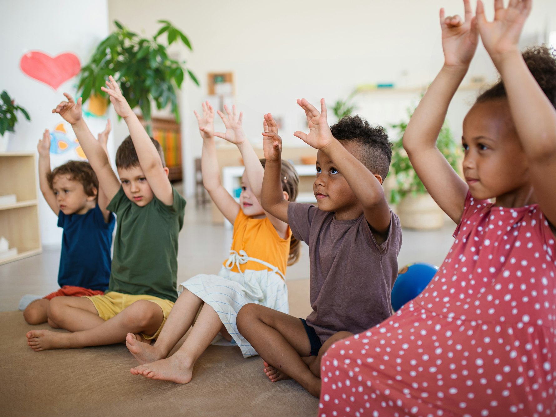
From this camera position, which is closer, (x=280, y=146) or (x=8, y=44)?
(x=280, y=146)

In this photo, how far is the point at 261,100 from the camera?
6.60m

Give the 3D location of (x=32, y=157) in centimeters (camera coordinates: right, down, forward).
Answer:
(-168, -35, 326)

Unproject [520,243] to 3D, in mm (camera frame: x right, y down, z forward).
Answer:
(398, 57, 763)

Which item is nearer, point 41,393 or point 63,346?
point 41,393

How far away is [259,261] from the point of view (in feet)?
4.92

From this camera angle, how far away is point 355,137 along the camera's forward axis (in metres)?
1.18

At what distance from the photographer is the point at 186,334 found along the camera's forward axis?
1.63 meters

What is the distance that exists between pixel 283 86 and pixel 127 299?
537 cm

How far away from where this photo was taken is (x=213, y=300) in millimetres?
1307

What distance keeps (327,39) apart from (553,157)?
6170 millimetres

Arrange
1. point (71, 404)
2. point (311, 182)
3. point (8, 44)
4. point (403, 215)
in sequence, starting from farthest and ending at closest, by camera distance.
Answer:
point (311, 182)
point (403, 215)
point (8, 44)
point (71, 404)

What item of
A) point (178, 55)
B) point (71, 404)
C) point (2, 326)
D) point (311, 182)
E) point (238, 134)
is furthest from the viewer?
point (178, 55)

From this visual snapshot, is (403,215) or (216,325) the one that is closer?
(216,325)

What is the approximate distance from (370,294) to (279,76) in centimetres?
577

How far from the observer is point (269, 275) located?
58.6 inches

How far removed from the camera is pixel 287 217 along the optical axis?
4.24 ft

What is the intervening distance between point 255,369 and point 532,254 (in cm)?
85

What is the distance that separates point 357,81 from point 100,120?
387 cm

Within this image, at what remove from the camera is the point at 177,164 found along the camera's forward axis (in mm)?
9246

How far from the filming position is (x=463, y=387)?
75 cm

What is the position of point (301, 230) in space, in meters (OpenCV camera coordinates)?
(0.06, 0.06, 1.27)

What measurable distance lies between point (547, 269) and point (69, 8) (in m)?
3.63
